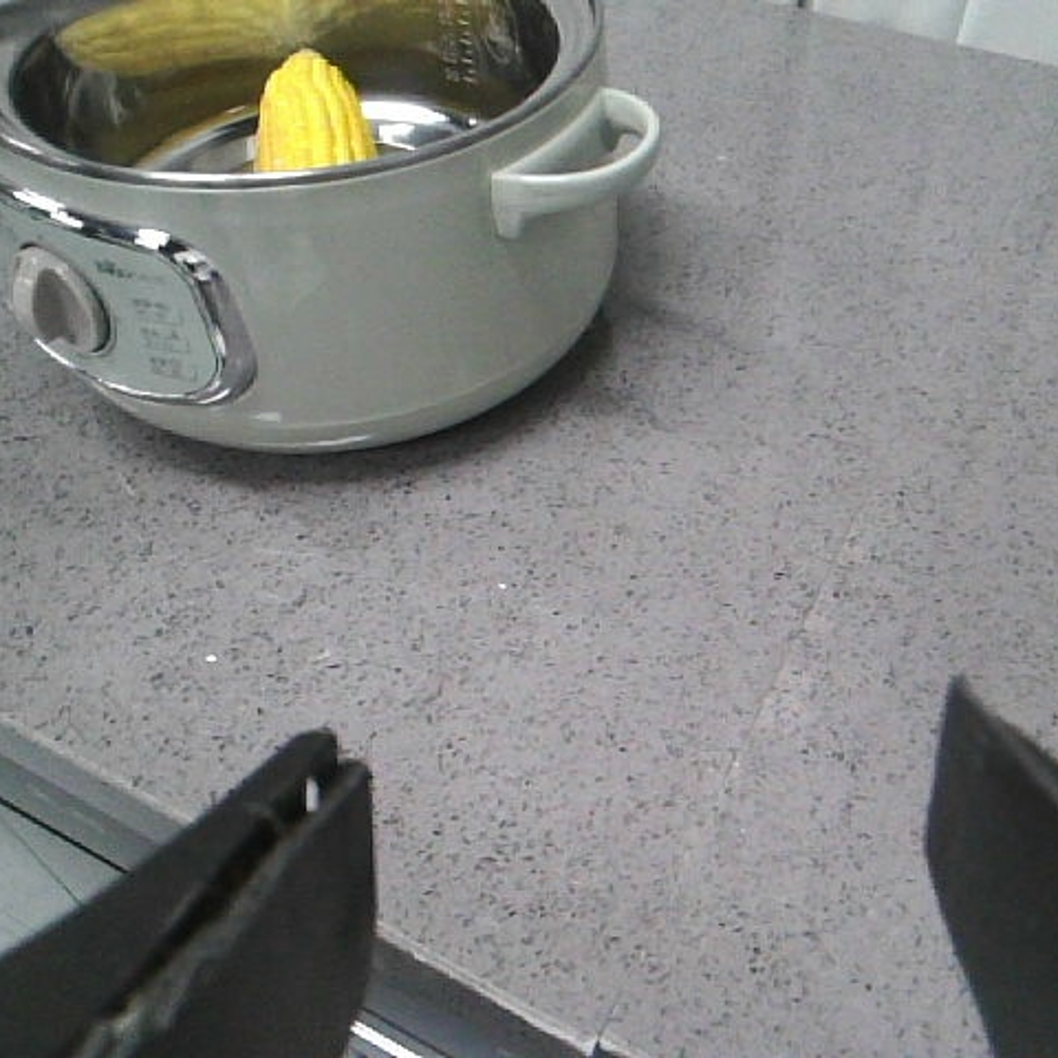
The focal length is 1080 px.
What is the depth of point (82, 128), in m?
0.45
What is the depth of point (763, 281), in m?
0.53
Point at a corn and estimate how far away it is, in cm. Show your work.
Location: (316, 113)
Opposite edges: (259, 117), (359, 101)
Span in pixels = √((359 - 259)² + (117 - 101)²) = 101 px
Actual span ≈ 4.2 cm
Depth = focal length · actual span / span in pixels = 1080 · 4.2 / 101 = 44.9 cm
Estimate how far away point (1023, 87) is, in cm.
65.9
